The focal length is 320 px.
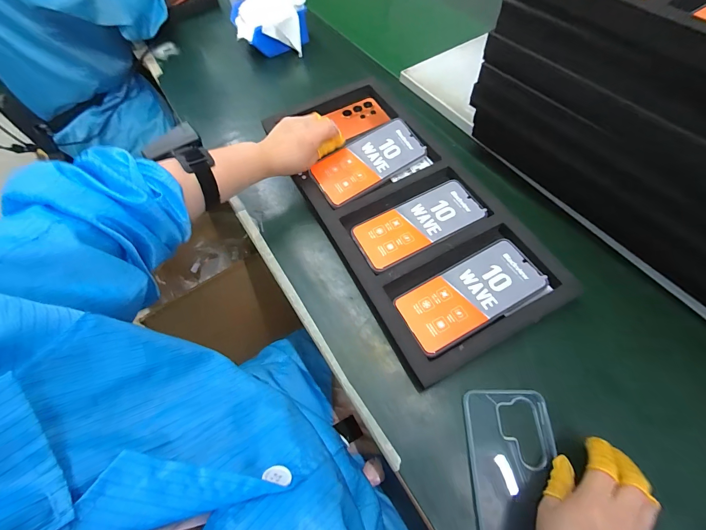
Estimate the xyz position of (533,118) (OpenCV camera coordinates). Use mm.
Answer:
(216, -176, 386)

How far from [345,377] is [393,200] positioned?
9.63 inches

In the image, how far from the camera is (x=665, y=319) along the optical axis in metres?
0.368

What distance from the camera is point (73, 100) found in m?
0.768

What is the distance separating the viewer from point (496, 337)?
34.7 centimetres

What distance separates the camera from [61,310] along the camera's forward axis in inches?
7.66

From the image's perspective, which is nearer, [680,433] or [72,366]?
[72,366]

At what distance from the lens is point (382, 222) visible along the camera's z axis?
17.29 inches

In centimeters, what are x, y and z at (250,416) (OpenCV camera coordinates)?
(-8.1, 11.9, 25.3)

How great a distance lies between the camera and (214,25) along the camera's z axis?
2.492 feet

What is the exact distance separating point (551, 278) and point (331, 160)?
33.2 centimetres

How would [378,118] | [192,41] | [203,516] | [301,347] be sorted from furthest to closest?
[192,41] > [301,347] > [378,118] > [203,516]

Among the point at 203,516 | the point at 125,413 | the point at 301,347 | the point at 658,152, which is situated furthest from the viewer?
the point at 301,347

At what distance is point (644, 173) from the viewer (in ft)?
1.050

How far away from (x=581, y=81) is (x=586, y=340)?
0.908 ft

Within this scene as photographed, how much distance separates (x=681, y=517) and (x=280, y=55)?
90.0 centimetres

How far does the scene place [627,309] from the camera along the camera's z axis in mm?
380

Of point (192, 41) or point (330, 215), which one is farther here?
point (192, 41)

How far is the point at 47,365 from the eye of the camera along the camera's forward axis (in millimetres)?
184

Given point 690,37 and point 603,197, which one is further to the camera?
point 603,197

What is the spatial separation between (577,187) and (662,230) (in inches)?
3.68

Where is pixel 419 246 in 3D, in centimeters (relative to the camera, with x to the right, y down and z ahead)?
(8.7, -2.4, 41.6)

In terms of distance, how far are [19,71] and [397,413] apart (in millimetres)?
1033
